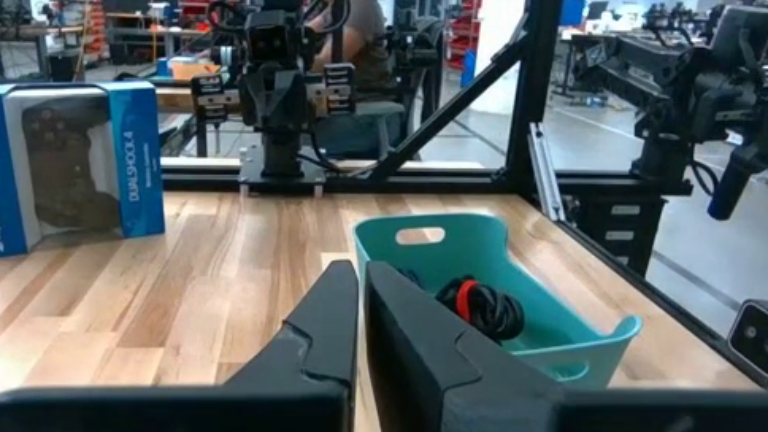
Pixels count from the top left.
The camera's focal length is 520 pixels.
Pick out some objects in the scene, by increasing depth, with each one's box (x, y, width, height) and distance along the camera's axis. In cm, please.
- black coiled cable: [435, 276, 90, 67], 36.0 cm
- teal plastic bin: [355, 214, 286, 175], 38.5 cm

